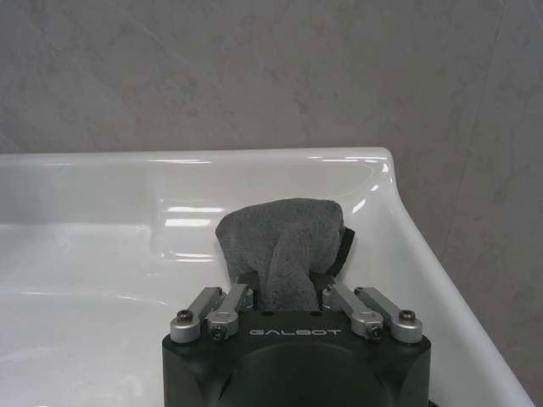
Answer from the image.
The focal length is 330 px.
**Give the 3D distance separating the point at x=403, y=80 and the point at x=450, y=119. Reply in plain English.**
The actual distance between the point at x=403, y=80 and the point at x=450, y=119 is close to 5.9 cm.

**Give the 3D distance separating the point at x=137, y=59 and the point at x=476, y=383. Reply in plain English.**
The actual distance between the point at x=137, y=59 and the point at x=476, y=383 is close to 32.1 cm.

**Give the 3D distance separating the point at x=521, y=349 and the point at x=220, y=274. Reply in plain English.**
The actual distance between the point at x=521, y=349 and the point at x=220, y=274 is close to 41.4 cm.

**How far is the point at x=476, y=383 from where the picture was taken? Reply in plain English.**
The depth of the point at x=476, y=383 is 14.1 cm.

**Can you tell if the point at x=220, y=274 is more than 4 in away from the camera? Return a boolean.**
True

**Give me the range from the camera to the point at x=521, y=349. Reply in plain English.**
Along the camera's viewing axis, the point at x=521, y=349 is 41.9 cm out.

